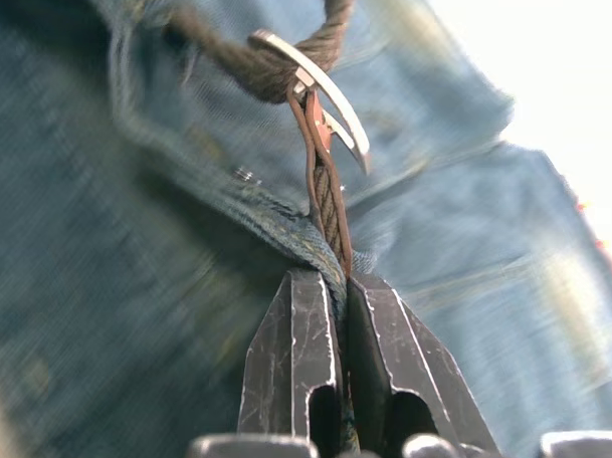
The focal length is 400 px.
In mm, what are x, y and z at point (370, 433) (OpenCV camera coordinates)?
(11, 35, 68)

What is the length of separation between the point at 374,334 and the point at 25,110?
0.358 ft

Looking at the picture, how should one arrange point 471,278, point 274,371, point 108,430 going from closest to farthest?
point 274,371
point 108,430
point 471,278

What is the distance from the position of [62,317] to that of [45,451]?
0.028 metres

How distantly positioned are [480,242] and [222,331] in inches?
7.73

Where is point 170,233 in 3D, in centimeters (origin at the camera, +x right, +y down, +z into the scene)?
(-3.4, 0.1, 9.8)

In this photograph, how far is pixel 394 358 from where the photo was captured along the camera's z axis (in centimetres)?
6.5

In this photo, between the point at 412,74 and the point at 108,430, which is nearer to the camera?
the point at 108,430

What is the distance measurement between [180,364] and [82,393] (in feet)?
0.072

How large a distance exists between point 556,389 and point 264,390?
24.2 cm

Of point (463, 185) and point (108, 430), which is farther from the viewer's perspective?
point (463, 185)

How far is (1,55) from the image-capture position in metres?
0.106

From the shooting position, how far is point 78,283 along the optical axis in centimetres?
9.8

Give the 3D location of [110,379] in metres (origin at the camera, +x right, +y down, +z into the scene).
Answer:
(-0.046, 0.036, 0.092)

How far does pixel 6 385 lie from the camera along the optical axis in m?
0.083

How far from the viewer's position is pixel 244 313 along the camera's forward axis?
9.6cm

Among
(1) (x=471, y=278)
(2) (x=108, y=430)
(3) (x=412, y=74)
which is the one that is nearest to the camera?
(2) (x=108, y=430)

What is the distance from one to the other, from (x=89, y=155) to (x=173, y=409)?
0.221 feet

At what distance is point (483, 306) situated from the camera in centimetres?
21.8

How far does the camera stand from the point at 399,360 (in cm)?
6.5

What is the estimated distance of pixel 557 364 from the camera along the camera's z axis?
9.63 inches

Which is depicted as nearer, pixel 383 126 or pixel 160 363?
pixel 160 363

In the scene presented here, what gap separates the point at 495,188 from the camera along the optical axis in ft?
0.939
